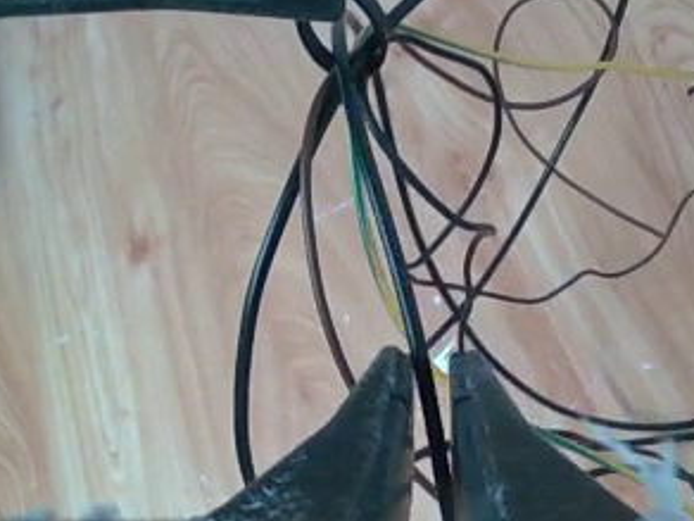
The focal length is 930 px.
1. For the spot at pixel column 110, row 127 and the spot at pixel column 566, row 339, which is farther from the camera?
The spot at pixel column 110, row 127.
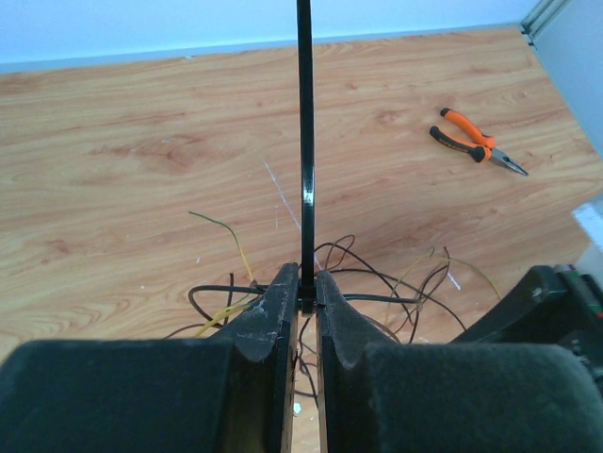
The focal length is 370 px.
2. For the spot at pixel column 551, row 175 and the spot at pixel column 150, row 23, which is farther from the camera?
The spot at pixel column 551, row 175.
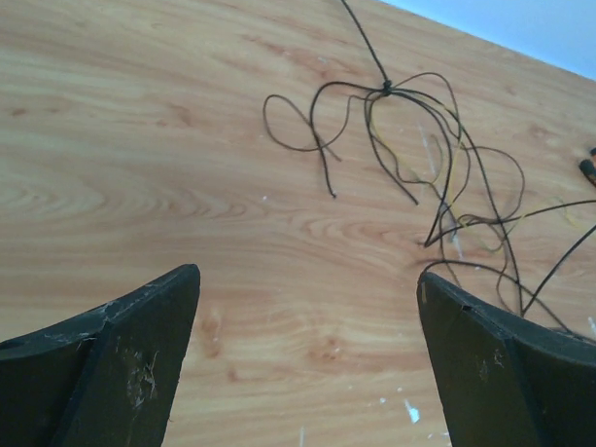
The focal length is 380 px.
3. For the spot at pixel column 578, row 183 and the spot at pixel column 233, row 202, which is farther from the camera?
The spot at pixel column 578, row 183.
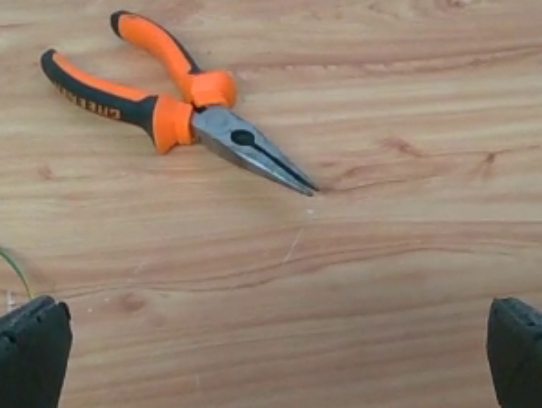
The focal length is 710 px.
4. For the spot at pixel column 15, row 71 and the spot at pixel column 231, row 254, which is farther from the camera?
The spot at pixel column 15, row 71.
